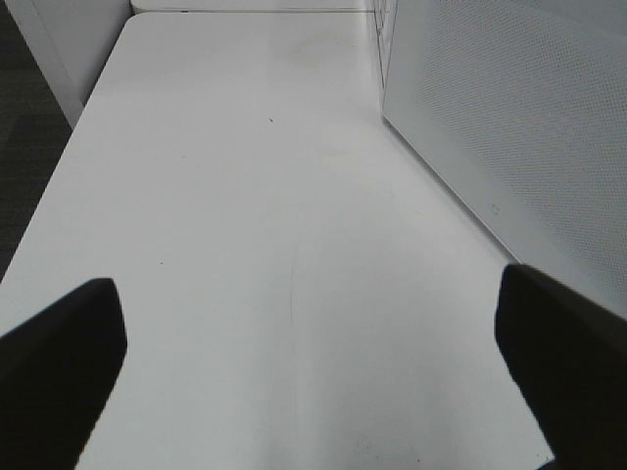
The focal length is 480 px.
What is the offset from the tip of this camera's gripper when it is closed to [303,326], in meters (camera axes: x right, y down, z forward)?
(-0.007, 0.058, 0.262)

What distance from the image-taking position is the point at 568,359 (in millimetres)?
95

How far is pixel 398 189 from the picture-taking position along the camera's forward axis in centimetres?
47.6

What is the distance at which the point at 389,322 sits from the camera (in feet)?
1.260

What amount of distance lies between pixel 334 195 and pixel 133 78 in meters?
0.315

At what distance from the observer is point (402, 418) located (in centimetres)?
33.7

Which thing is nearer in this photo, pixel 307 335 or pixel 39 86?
pixel 307 335

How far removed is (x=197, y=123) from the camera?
547 mm

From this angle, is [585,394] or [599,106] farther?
[599,106]

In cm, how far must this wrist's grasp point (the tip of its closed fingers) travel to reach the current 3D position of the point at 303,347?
26.1

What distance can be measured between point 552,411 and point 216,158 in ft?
1.464

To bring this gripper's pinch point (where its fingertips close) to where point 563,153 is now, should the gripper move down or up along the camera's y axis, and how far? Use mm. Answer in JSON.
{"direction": "up", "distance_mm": 72}

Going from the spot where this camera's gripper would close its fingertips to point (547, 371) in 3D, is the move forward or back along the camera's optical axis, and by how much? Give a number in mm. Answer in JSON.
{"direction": "back", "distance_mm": 18}

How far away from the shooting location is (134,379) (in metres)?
0.358

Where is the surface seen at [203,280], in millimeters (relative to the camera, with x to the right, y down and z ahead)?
(-92, 57, 412)

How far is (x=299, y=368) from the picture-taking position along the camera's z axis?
1.183ft

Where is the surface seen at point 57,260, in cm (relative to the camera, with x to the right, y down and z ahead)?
(-22.3, 4.2, 42.8)

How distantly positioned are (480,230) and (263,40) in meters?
0.396

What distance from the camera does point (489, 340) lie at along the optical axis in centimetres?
37.3

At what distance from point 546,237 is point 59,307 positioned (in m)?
0.358

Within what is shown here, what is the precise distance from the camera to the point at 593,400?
87mm

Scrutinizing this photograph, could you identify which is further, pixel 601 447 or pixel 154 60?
pixel 154 60

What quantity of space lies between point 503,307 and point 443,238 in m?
0.324

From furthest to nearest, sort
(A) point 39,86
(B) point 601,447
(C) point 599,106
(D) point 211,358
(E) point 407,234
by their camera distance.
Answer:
(A) point 39,86
(E) point 407,234
(D) point 211,358
(C) point 599,106
(B) point 601,447

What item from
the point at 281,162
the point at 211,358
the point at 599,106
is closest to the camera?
the point at 599,106

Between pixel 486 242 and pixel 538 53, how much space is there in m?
0.174

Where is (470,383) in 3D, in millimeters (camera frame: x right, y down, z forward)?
(115, 123, 352)
